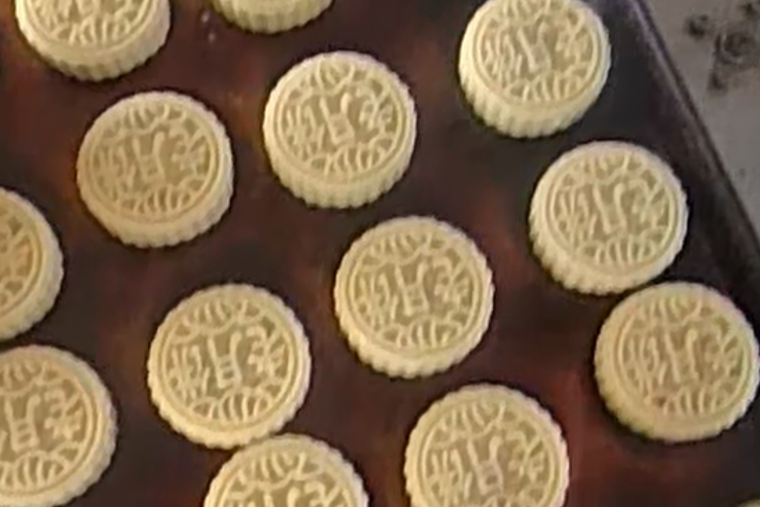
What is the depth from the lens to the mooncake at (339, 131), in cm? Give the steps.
Opposite edges: (339, 52), (339, 209)
Physical span across the line of sight ≈ 7.6 cm
Span in the image = 209 - 52 = 157 px
Focal length ≈ 1090 px
Depth = focal length · physical span / span in the image = 1090 · 7.6 / 157 = 52.8 cm
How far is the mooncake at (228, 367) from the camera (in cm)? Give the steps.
Opposite edges: (226, 284), (226, 451)
Physical span across the line of sight ≈ 7.7 cm
Span in the image = 451 - 284 = 167 px
Depth = focal length · physical span / span in the image = 1090 · 7.7 / 167 = 50.3 cm
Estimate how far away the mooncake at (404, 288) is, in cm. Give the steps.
Opposite edges: (414, 216), (414, 379)
Physical span across the line of sight ≈ 7.7 cm
Span in the image = 379 - 216 = 163 px
Depth = focal length · physical span / span in the image = 1090 · 7.7 / 163 = 51.5 cm
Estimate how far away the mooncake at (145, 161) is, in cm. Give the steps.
Opposite edges: (75, 170), (234, 170)
Physical span across the line of sight ≈ 7.6 cm
Span in the image = 234 - 75 = 159 px
Depth = focal length · physical span / span in the image = 1090 · 7.6 / 159 = 52.1 cm
